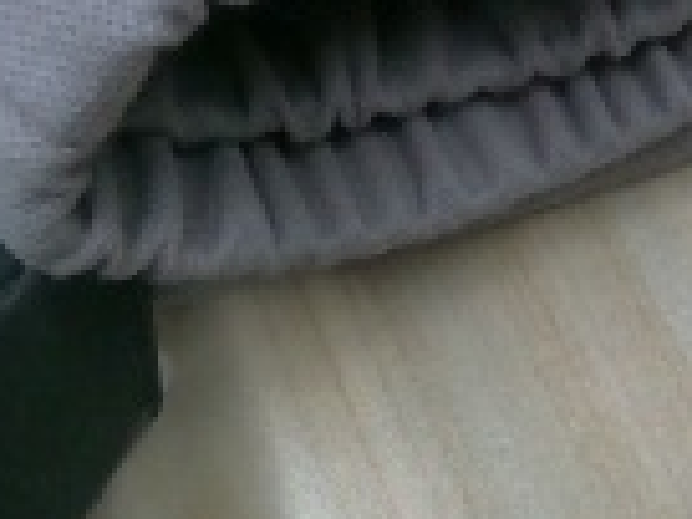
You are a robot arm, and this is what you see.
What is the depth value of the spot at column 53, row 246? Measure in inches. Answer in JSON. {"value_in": 3.0}
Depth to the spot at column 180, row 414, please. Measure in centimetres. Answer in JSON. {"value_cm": 10.5}
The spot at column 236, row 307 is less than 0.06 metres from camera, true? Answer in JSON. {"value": false}
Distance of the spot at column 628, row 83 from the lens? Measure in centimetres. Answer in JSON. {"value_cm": 9.6}
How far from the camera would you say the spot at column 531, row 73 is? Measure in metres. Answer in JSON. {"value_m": 0.093}
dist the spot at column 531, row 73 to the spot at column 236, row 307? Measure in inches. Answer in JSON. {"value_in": 1.4}
